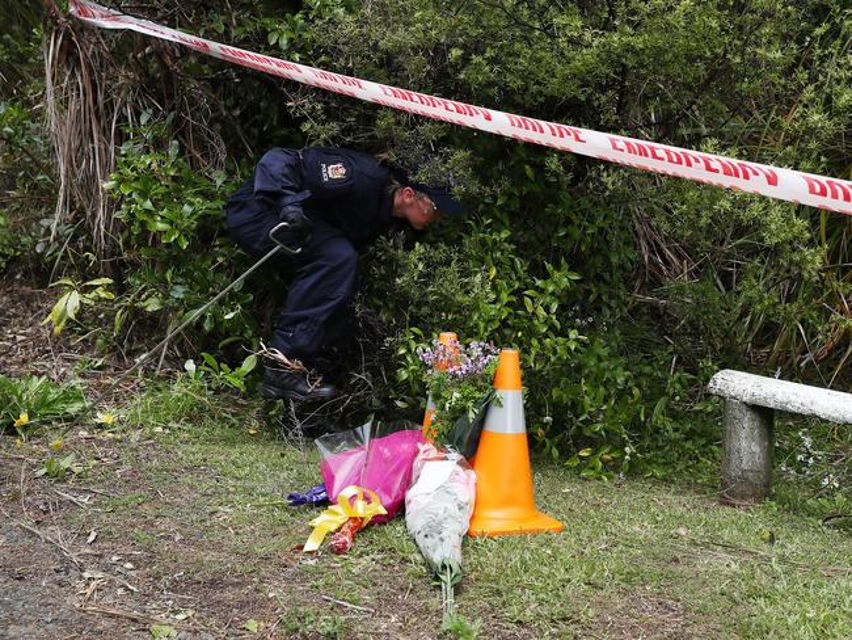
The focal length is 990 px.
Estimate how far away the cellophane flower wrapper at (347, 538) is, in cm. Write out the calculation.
Opposite edges: (356, 518), (334, 553)
True size ≈ 14.6 cm
Size in pixels = √((356 − 334)² + (553 − 518)²) = 41 px
Distance from the camera = focal length × true size / size in pixels = 990 × 14.6 / 41 = 352.5 cm
